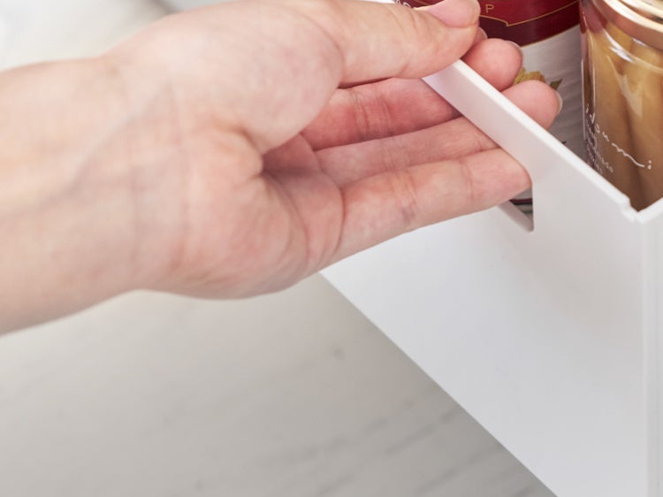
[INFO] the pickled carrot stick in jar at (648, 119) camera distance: 71 cm
